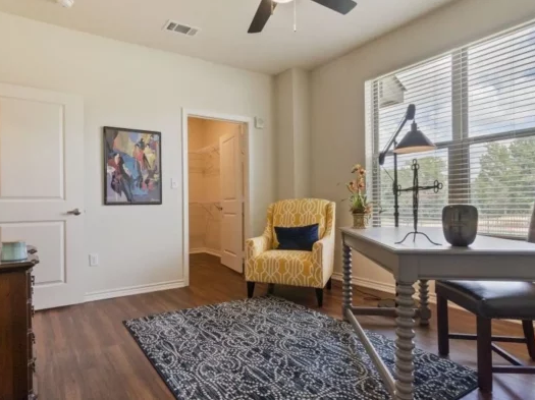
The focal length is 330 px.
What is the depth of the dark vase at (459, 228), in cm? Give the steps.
Endpoints: (459, 203), (459, 247)
True span ≈ 18.5 cm
Apparent span = 247 - 203 = 44 px
Distance from the camera = focal length · true span / apparent span = 330 · 18.5 / 44 = 138.8 cm
